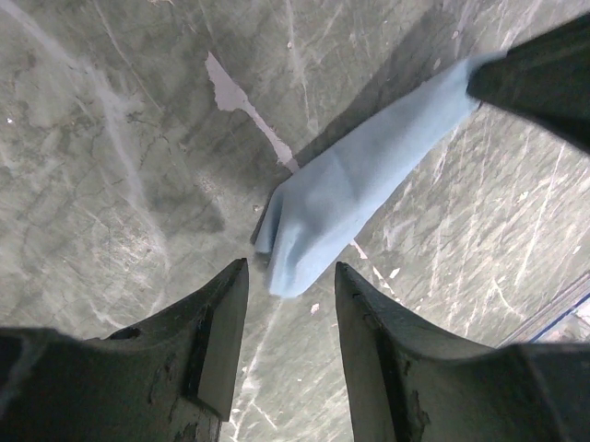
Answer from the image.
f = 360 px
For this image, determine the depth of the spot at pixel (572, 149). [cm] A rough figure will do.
25 cm
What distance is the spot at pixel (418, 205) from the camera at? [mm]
211 mm
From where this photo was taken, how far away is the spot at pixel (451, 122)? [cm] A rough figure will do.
15 cm
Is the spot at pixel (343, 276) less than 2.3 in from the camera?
no
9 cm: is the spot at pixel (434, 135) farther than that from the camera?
yes
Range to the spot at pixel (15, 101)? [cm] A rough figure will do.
10 cm
